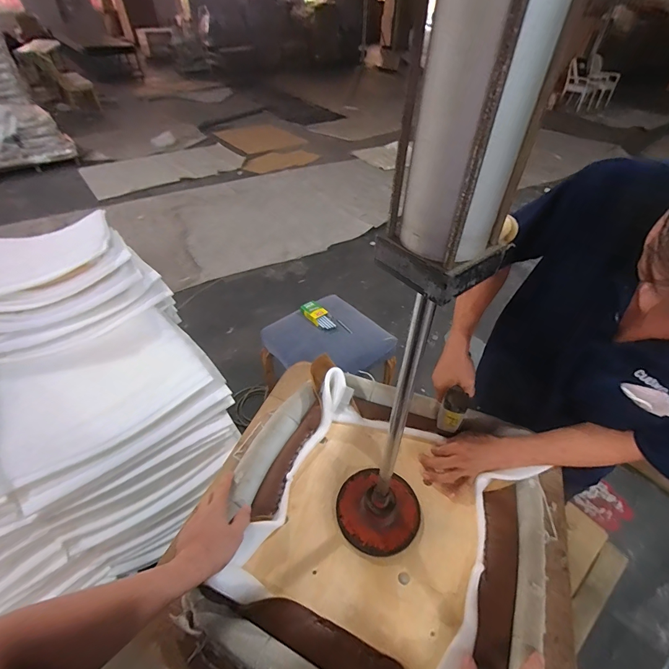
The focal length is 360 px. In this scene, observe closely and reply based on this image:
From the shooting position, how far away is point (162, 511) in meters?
1.291

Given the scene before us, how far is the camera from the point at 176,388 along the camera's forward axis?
1.149 metres

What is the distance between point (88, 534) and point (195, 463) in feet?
1.176

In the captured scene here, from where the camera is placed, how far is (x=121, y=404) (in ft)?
3.691

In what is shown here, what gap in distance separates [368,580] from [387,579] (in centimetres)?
3.0

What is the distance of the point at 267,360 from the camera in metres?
1.670

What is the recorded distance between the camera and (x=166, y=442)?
113.3 cm

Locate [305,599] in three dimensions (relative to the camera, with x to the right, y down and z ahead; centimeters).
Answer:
(-4.5, 40.6, 55.1)

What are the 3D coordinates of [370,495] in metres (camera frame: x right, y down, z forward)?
(0.062, 0.276, 0.619)

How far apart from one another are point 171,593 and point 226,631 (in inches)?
4.44

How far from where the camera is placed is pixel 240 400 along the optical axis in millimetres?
2125

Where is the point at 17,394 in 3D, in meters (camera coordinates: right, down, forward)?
(-0.997, 0.190, 1.133)

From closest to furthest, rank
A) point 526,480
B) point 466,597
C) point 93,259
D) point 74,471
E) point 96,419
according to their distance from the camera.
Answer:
point 466,597
point 526,480
point 74,471
point 96,419
point 93,259

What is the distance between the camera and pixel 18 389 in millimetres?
1141

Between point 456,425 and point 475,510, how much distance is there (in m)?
0.148

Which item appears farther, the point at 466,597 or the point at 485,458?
the point at 485,458

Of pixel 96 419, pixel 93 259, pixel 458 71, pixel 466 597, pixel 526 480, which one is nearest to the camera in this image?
pixel 458 71

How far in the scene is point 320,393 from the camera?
792mm

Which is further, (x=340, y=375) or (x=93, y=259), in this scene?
(x=93, y=259)

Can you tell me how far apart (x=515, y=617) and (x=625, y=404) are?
1.164ft

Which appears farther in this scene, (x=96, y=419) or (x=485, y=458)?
(x=96, y=419)

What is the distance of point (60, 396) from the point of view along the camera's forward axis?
45.52 inches

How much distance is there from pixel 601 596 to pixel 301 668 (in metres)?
1.488
